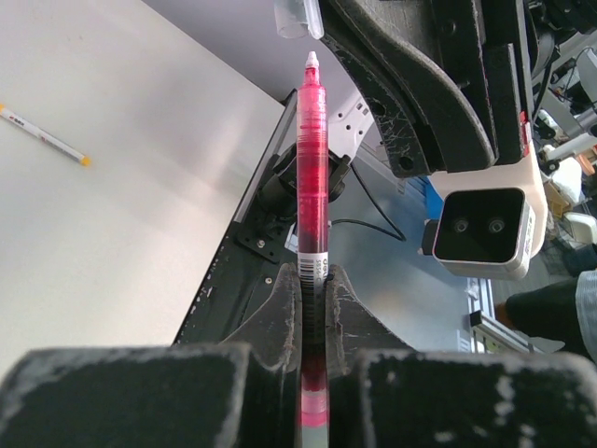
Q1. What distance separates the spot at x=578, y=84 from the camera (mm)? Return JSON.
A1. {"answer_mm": 839}

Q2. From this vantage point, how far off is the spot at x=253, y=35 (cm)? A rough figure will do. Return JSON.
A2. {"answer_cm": 76}

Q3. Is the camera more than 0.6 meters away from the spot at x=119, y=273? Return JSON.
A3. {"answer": false}

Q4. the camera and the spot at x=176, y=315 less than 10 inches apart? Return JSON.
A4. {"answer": false}

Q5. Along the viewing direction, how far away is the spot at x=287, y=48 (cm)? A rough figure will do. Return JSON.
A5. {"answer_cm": 76}

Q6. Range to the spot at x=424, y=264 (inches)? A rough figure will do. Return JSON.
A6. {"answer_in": 31}

